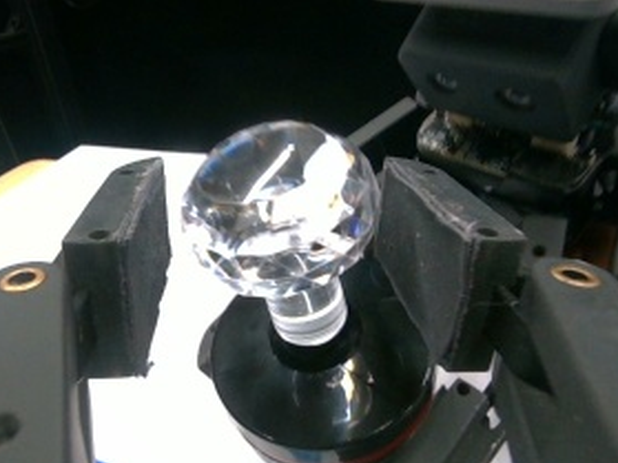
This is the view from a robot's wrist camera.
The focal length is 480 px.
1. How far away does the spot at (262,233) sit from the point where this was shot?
around 0.096 m
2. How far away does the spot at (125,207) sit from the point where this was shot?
around 0.087 m
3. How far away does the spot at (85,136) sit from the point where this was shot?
around 1.416 m
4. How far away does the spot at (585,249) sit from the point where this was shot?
around 0.149 m
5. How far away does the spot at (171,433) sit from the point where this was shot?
around 0.231 m
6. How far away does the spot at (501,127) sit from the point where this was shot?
around 0.145 m
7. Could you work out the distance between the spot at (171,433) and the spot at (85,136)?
around 1.397 m
